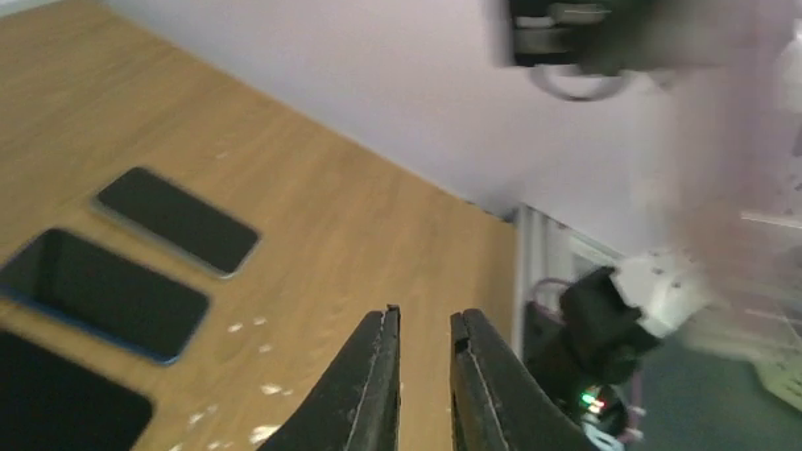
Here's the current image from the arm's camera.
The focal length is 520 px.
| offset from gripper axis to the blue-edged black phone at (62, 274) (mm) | left 280, down 184 |
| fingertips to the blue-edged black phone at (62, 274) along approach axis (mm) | 250 |
